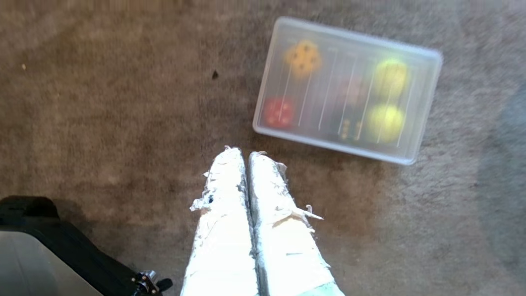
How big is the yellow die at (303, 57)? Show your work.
Actual span ≈ 5.2 cm
Edges: (294, 45), (313, 72)
Span in pixels = sqrt((313 - 294)^2 + (72 - 45)^2) = 33 px
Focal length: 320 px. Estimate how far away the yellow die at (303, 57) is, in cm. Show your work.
Depth = focal length * actual span / span in pixels = 320 * 5.2 / 33 = 50.4 cm
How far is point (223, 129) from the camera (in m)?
0.594
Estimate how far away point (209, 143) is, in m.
0.596
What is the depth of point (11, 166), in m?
0.607
